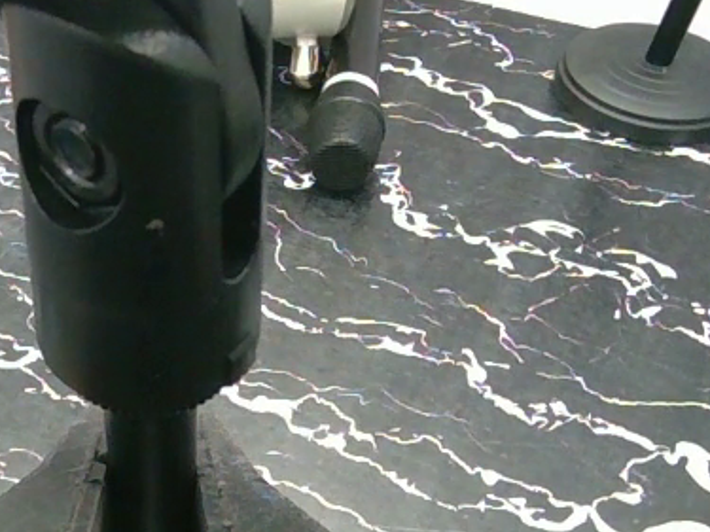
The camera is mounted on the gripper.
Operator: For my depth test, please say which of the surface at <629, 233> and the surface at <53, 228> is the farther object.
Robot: the surface at <629, 233>
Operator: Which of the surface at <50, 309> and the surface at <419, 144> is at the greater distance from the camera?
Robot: the surface at <419, 144>
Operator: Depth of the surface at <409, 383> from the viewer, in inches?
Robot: around 16 inches
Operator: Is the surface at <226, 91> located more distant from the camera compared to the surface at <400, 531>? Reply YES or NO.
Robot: NO
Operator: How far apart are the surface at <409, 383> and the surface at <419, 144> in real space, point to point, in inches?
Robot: around 7 inches
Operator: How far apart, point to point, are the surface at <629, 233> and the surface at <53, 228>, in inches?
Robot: around 18 inches
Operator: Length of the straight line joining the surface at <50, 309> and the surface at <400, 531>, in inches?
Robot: around 12 inches
